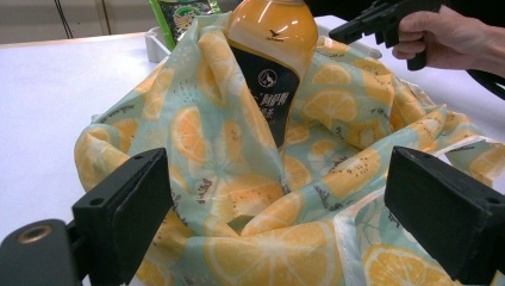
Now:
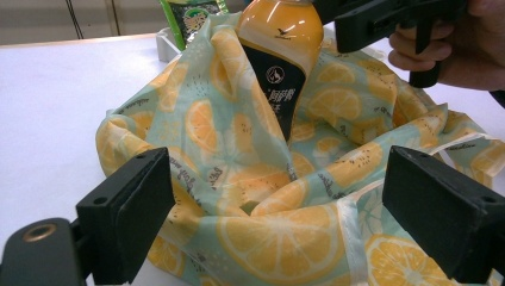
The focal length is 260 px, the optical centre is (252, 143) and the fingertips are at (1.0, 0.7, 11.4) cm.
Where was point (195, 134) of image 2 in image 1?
[182, 143]
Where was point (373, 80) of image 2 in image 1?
[369, 81]
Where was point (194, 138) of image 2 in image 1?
[181, 148]
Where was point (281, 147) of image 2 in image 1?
[273, 157]
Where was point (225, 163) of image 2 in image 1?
[215, 174]
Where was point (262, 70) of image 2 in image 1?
[253, 74]
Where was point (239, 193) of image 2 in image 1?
[230, 206]
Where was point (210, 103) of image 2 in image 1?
[198, 109]
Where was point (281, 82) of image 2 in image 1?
[274, 86]
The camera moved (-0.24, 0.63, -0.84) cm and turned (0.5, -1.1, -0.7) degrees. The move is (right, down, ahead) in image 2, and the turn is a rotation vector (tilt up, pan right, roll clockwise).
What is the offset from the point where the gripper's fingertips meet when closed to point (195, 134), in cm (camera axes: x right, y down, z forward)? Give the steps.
Match in image 1: (182, 143)
Lens distortion: small, but the point shifts too little to triangulate reliably
Depth by eye ≈ 14.9 cm
Right of the camera = (x - centre x) * depth / focal length = (195 - 252) * 14.9 / 260 = -3.3 cm
Down from the camera = (y - centre y) * depth / focal length = (134 - 143) * 14.9 / 260 = -0.5 cm
Offset = (right, down, depth) - fingertips = (-3.3, -0.5, 14.9) - (1.0, 0.7, 11.4) = (-4.3, -1.2, 3.5) cm
Is that point where the fingertips would close? no
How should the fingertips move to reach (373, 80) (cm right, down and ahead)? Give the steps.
Match in image 1: (369, 81)
Lens distortion: small
Corrected for the turn = (369, 81) rotated by (-0.5, 1.1, 0.7) degrees = (376, 84)
Disparity in y = 84 - 80 = 4 px, too small to triangulate
Depth by eye ≈ 22.0 cm
Right of the camera = (x - centre x) * depth / focal length = (373 - 252) * 22.0 / 260 = 10.2 cm
Down from the camera = (y - centre y) * depth / focal length = (80 - 143) * 22.0 / 260 = -5.3 cm
Offset = (right, down, depth) - fingertips = (10.2, -5.3, 22.0) - (1.0, 0.7, 11.4) = (9.2, -6.0, 10.6) cm
Is that point where the fingertips would close? no
